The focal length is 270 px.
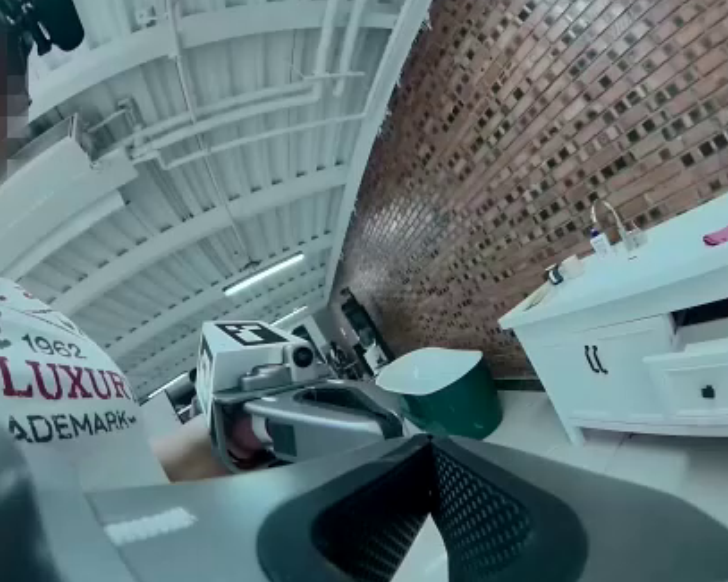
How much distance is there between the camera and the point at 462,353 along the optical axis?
1.948m

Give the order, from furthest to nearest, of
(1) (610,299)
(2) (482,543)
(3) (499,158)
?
(3) (499,158) > (1) (610,299) > (2) (482,543)

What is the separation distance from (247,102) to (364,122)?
3.512 feet

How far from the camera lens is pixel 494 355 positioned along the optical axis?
82.63 inches

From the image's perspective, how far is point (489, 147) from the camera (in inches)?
57.56

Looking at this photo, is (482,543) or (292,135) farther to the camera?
(292,135)

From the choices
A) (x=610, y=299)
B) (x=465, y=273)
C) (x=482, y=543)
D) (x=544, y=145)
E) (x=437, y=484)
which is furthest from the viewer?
(x=465, y=273)

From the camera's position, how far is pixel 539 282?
1475 mm

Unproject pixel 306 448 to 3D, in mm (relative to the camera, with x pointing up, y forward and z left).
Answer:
(-87, 143, 36)

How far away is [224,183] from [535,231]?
2.918 m

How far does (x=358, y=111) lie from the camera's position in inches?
98.39

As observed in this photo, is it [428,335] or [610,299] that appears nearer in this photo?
[610,299]

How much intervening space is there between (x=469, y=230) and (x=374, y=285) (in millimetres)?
2002

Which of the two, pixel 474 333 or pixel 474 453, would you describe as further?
pixel 474 333

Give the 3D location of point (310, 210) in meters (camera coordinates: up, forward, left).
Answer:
(1.068, 3.656, 0.738)

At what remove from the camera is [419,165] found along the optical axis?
6.925 feet

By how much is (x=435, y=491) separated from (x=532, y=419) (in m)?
1.864

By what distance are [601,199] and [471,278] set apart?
1.175m

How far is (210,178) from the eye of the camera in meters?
2.612

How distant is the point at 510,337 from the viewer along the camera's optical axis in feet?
6.077

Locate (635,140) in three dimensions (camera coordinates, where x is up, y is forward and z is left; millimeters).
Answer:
(716, 722, -1150)

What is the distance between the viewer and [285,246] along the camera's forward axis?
405.2 centimetres

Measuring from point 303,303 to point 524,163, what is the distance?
4880mm
